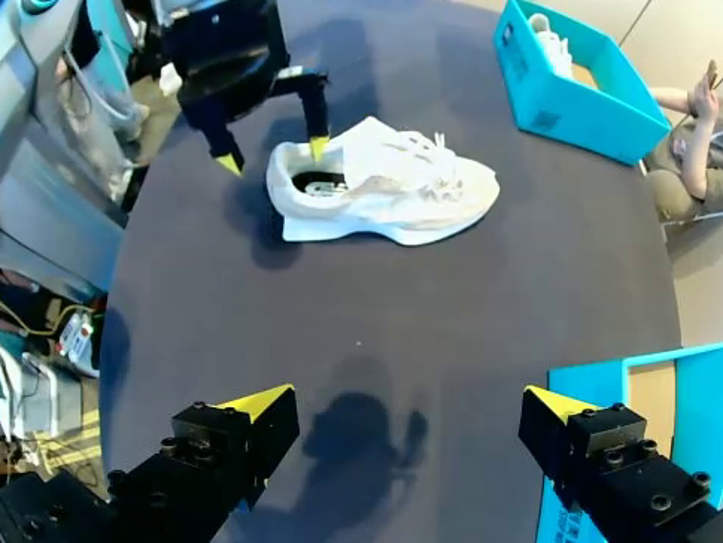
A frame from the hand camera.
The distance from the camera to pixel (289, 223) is 37 centimetres.
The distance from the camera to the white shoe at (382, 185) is 30 centimetres.
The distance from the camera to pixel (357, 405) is 33 centimetres.
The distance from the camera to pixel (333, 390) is 34 centimetres.
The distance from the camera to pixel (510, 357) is 35 centimetres.
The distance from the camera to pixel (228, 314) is 37 centimetres.
